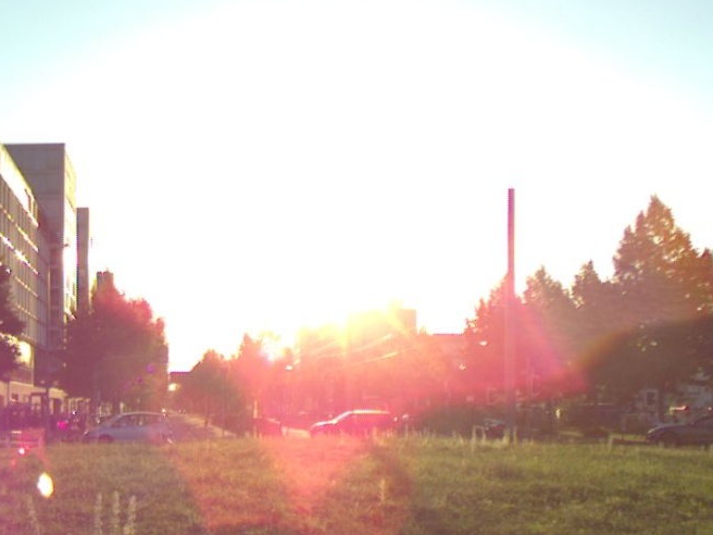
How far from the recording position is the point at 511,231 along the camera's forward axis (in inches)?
1546

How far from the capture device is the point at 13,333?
2054 inches

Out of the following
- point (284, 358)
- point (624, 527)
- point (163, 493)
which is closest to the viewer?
point (624, 527)

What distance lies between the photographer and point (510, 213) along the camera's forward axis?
129 ft

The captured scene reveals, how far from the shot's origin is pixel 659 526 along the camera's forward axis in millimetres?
10746

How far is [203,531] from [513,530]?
8.89ft

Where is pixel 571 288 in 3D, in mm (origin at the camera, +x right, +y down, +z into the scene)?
(15043, 1720, 85993)

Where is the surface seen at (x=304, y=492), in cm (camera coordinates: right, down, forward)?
(-63, 267, 1338)

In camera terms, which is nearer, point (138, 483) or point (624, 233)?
point (138, 483)

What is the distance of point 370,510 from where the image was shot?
11.2m

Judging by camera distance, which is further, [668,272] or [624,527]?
[668,272]

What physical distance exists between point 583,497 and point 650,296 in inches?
2460

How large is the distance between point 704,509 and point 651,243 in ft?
212

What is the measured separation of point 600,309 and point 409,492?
6297cm

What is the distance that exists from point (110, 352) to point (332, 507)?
65967 millimetres

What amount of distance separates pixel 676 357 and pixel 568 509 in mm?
62095

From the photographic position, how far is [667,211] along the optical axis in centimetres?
7605

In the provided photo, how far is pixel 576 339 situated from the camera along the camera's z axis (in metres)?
75.5

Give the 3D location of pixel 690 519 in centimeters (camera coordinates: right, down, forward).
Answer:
(313, 239, 1136)

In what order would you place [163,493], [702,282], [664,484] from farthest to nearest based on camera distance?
1. [702,282]
2. [664,484]
3. [163,493]

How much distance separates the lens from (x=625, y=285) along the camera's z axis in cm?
7387

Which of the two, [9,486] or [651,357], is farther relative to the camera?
[651,357]

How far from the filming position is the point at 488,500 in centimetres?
1275
